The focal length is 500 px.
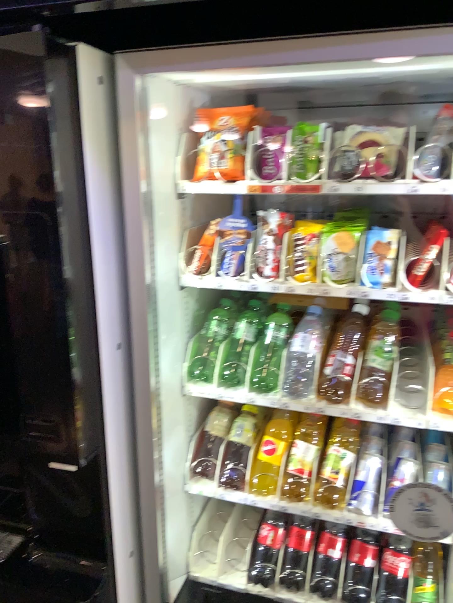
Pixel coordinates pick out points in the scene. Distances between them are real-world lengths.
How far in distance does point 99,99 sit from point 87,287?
1.15 feet

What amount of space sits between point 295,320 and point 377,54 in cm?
83

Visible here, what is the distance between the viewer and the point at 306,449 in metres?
1.23

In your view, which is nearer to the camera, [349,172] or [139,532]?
[349,172]

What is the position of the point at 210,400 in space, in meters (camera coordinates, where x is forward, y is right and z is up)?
(1.35, -0.04, -0.28)

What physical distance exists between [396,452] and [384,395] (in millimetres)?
165

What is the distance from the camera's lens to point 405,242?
1.09 m

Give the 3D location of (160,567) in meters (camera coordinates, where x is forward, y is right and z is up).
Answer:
(1.19, -0.15, -0.65)

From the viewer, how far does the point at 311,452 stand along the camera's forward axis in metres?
1.23

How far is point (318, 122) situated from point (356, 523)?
3.12ft

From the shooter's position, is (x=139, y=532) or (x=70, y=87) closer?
(x=70, y=87)

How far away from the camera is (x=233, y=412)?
1.36 metres

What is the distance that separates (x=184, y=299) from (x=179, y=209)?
0.74ft

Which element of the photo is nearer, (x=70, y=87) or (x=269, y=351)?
(x=70, y=87)

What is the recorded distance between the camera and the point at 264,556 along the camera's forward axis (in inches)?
54.3

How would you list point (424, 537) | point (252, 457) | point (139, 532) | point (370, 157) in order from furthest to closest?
point (252, 457)
point (139, 532)
point (424, 537)
point (370, 157)

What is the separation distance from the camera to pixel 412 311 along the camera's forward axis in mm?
1420

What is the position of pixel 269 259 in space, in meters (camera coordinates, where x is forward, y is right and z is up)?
(1.10, 0.10, 0.08)

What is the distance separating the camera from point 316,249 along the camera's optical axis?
1069mm

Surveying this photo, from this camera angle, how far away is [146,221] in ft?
3.55

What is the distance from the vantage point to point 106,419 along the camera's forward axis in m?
1.05

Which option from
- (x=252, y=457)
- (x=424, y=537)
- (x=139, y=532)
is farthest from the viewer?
(x=252, y=457)

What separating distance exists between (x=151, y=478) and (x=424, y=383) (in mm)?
657
